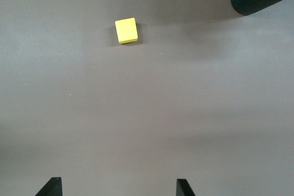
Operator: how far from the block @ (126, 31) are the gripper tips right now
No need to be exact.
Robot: 41cm
